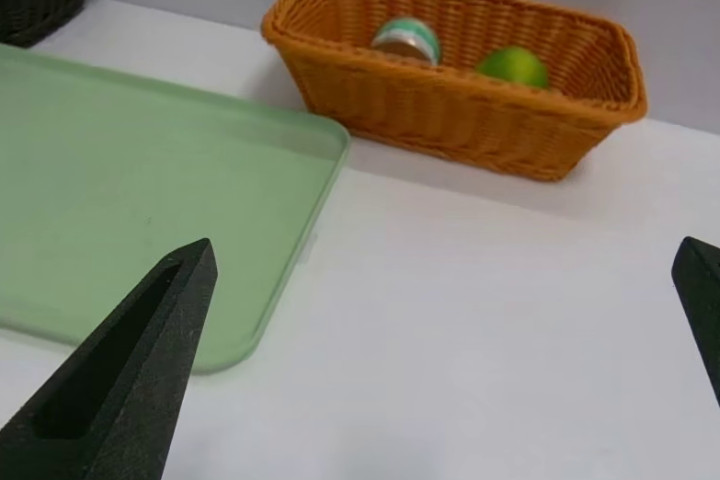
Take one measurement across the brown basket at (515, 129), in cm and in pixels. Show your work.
Actual size ≈ 28.0 cm
Edges: (262, 30), (643, 115)
Size in the image = √((643 − 262)² + (115 − 30)²) = 390 px
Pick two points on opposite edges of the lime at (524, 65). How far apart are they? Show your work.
Actual size ≈ 5.1 cm
Edges: (486, 57), (546, 71)
Size in the image = √((546 − 486)² + (71 − 57)²) = 62 px
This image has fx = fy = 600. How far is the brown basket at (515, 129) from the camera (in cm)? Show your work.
Depth = focal length × actual size ÷ size in the image = 600 × 28.0 ÷ 390 = 43.1 cm
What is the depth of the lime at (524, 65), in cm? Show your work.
Depth = focal length × actual size ÷ size in the image = 600 × 5.1 ÷ 62 = 49.4 cm
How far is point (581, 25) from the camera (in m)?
0.545
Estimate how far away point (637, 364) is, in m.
0.374
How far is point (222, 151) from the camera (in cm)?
46.7
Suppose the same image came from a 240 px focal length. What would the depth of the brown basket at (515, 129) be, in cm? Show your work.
Depth = focal length × actual size ÷ size in the image = 240 × 28.0 ÷ 390 = 17.2 cm
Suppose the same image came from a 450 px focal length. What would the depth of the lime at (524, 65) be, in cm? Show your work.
Depth = focal length × actual size ÷ size in the image = 450 × 5.1 ÷ 62 = 37.0 cm
